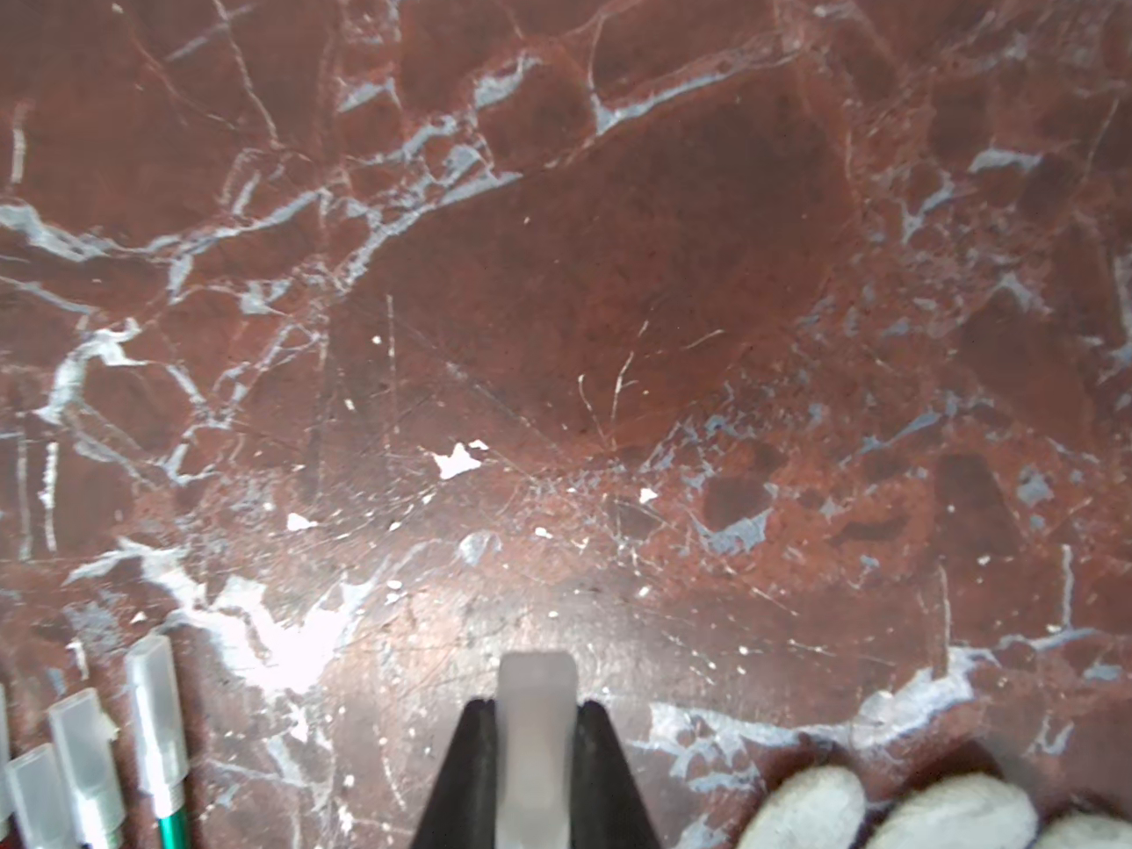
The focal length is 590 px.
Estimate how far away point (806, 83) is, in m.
0.141
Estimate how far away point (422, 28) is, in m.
0.150
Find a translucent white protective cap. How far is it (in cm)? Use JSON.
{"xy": [158, 725], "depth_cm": 17.3}
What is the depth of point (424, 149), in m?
0.154
